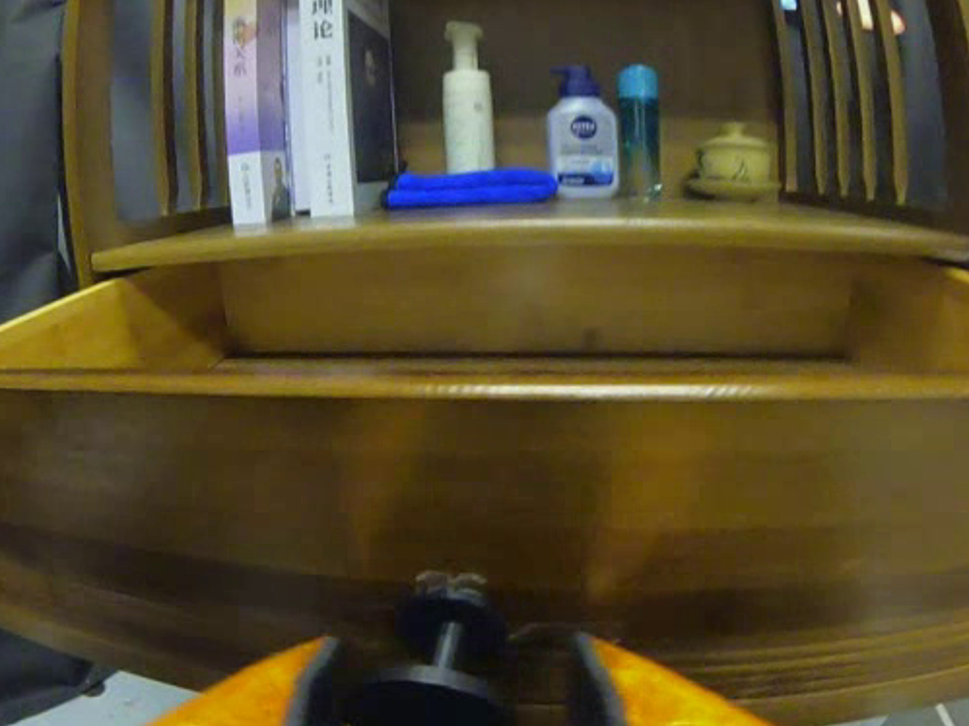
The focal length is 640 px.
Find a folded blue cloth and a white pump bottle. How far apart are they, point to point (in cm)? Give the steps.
Folded blue cloth: pixel (470, 187), depth ~ 48.3 cm
White pump bottle: pixel (468, 101), depth ~ 50.9 cm
Gap in the image plane ~ 10.8 cm
Depth gap = 50.9 - 48.3 = 2.6 cm
Straight-line distance = sqrt(gap in the image plane**2 + depth gap**2) = sqrt(10.8**2 + 2.6**2) = 11.1 cm
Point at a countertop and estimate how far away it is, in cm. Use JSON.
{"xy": [865, 237], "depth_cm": 28.9}
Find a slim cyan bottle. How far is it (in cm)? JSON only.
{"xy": [639, 131], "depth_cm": 50.8}
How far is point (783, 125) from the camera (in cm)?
54.3
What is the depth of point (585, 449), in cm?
13.3
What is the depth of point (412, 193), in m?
0.480
